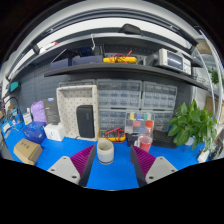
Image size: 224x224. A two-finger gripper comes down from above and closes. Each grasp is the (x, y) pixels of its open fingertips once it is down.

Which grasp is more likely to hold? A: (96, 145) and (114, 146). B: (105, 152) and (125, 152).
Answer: A

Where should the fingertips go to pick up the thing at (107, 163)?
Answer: [[95, 148], [114, 148]]

